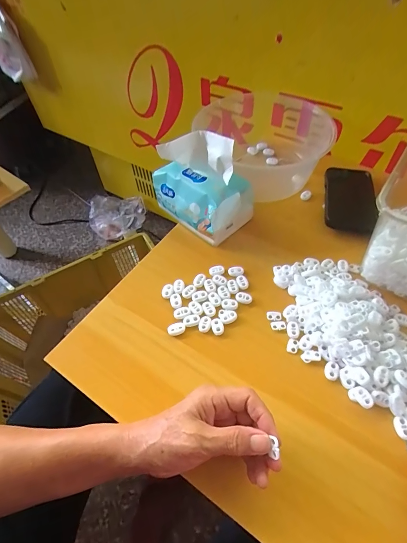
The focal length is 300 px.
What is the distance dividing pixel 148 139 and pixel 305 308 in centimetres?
72.4

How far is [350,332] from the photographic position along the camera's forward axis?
35.6 cm

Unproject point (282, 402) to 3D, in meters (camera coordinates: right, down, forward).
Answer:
(0.089, 0.148, 0.345)

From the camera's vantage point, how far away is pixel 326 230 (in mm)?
500

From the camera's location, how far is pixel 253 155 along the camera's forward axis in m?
0.615

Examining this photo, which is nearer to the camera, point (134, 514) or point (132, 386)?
point (132, 386)

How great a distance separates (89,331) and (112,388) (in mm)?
87

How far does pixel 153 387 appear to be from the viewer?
362 millimetres

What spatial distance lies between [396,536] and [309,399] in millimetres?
127

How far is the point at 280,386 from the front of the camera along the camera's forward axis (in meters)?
0.353

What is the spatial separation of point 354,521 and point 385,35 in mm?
1107

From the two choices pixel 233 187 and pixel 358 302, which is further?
pixel 233 187

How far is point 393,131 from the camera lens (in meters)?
0.518

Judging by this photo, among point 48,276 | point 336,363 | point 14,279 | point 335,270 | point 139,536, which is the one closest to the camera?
point 336,363

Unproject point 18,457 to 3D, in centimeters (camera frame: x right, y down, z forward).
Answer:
(-17.1, 17.2, 28.2)

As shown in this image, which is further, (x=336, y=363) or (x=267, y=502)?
(x=336, y=363)

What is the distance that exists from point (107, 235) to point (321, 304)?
0.991 metres

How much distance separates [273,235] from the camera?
49.6 centimetres

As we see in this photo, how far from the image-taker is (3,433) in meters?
0.302

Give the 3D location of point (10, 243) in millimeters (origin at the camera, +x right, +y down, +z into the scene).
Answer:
(-768, -113, 1216)

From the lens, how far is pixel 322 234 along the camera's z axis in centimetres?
49.6

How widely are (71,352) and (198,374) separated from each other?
0.167 metres

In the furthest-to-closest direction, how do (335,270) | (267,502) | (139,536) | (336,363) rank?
(139,536)
(335,270)
(336,363)
(267,502)
